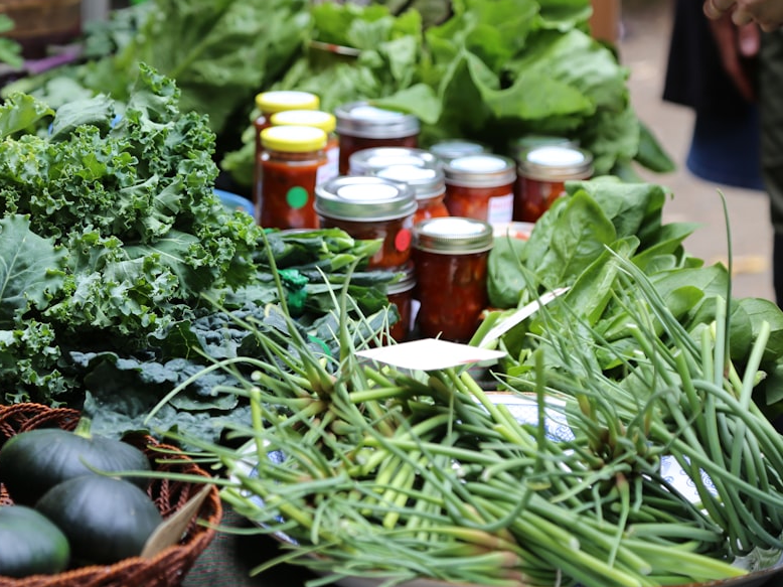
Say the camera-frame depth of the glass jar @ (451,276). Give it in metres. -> 1.45 m
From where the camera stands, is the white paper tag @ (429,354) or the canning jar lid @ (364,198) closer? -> the white paper tag
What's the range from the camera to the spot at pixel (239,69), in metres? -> 1.95 m
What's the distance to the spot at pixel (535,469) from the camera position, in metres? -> 1.04 m
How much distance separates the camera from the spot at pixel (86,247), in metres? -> 1.23 m
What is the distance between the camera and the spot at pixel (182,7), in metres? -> 1.95 m
